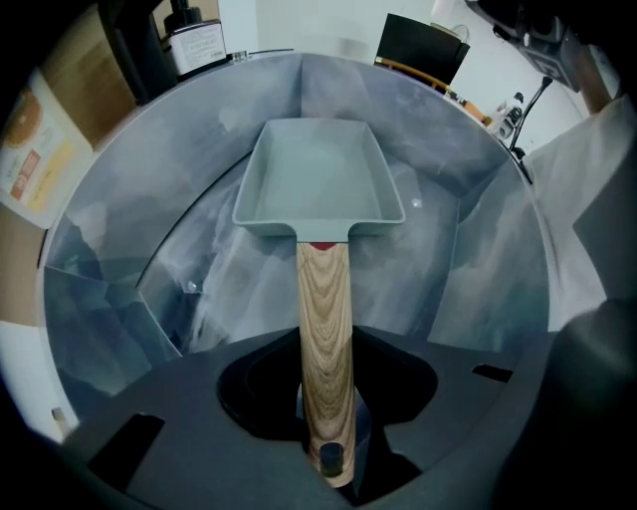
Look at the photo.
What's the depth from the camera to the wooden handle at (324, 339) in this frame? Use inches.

3.2 in

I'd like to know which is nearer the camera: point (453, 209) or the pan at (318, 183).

the pan at (318, 183)

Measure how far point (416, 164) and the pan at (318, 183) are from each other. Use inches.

6.9 in

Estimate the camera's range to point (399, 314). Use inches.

5.4 in

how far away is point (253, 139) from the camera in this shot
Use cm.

18.6 cm

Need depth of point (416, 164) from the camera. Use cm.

20.0 cm

